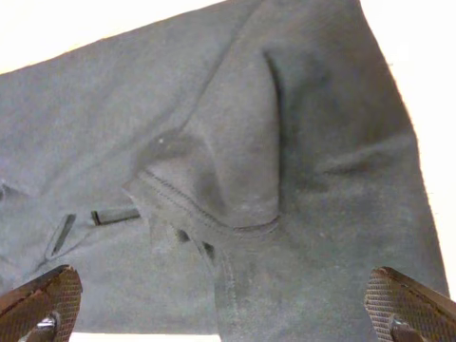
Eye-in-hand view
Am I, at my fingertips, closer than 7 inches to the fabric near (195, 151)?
yes
